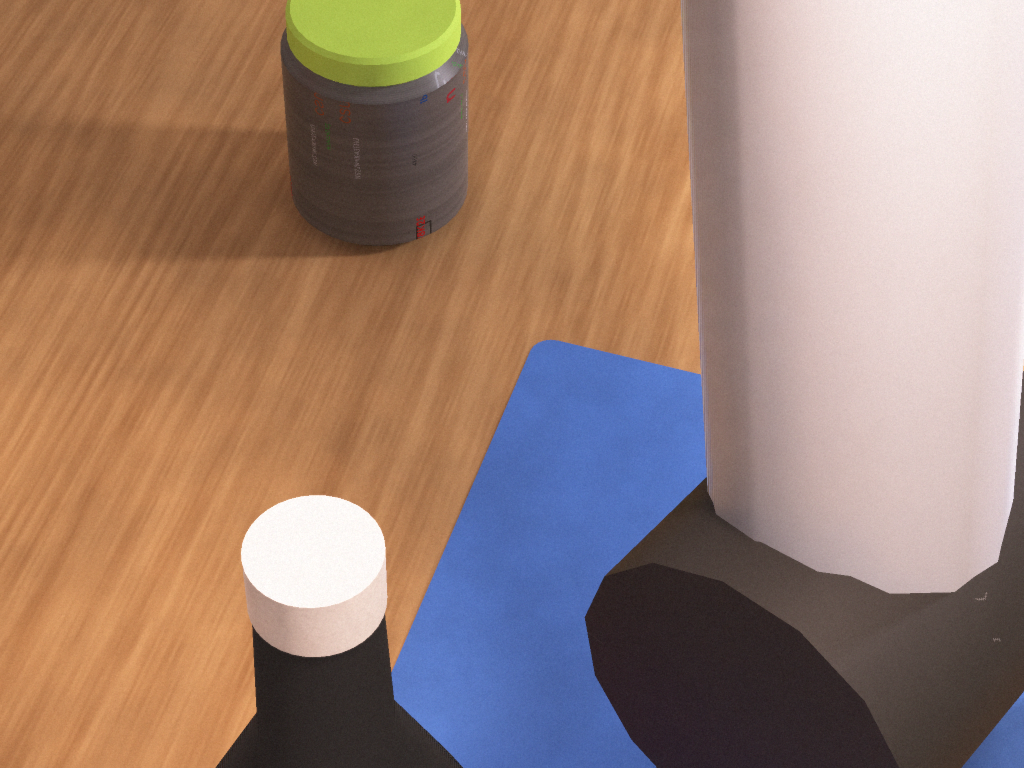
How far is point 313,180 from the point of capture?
0.93m

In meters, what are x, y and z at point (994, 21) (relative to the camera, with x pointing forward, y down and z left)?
(0.423, -0.071, -0.095)

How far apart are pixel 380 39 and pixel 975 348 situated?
17.81 inches

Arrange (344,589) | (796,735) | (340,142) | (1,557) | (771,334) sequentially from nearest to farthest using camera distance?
(344,589) < (771,334) < (796,735) < (1,557) < (340,142)

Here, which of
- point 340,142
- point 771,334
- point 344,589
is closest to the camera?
point 344,589

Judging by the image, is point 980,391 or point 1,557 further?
point 1,557

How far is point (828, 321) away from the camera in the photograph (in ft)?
1.53

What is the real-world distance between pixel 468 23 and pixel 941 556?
1.964ft

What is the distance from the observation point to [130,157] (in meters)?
0.99

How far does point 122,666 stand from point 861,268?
0.42 meters

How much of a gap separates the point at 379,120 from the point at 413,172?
3.4 centimetres

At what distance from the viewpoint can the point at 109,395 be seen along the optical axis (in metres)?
0.89

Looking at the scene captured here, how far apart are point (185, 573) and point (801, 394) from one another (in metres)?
0.40

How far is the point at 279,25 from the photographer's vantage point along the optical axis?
105.7 centimetres

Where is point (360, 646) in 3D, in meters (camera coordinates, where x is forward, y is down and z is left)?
(0.456, 0.056, 0.032)

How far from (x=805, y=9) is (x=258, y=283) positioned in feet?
1.78

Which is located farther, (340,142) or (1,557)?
(340,142)

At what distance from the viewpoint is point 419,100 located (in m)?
0.89

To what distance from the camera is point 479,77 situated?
1.03 metres

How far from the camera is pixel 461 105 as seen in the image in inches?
36.11

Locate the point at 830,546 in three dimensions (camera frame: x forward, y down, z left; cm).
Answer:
(51.3, 3.9, -7.6)

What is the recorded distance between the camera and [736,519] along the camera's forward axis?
1.741 feet

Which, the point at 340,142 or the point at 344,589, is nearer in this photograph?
the point at 344,589
